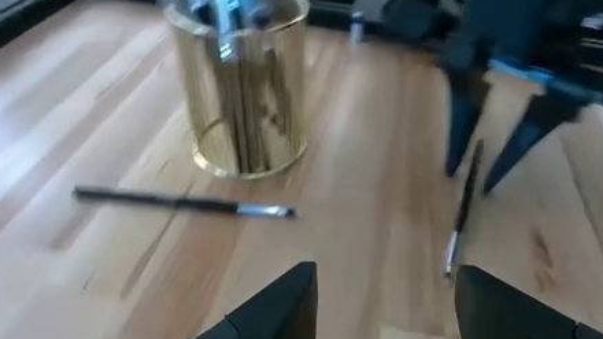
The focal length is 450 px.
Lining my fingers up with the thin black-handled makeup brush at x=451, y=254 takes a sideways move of 0.048 m to the right.
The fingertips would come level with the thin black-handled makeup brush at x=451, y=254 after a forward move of 0.148 m.
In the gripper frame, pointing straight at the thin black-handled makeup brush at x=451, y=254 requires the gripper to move down.
